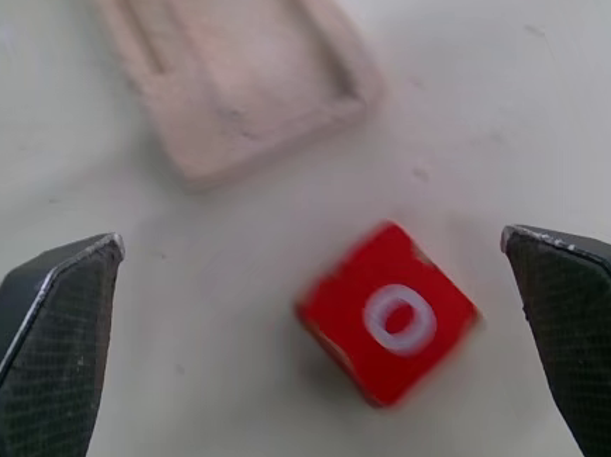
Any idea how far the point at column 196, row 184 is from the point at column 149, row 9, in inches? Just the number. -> 2.2
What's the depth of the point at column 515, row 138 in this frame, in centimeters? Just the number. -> 14.8
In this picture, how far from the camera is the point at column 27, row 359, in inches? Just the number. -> 2.5
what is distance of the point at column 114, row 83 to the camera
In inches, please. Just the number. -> 5.8
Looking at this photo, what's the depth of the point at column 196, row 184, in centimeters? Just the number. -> 14.0
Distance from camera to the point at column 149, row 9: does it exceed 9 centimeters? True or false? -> true
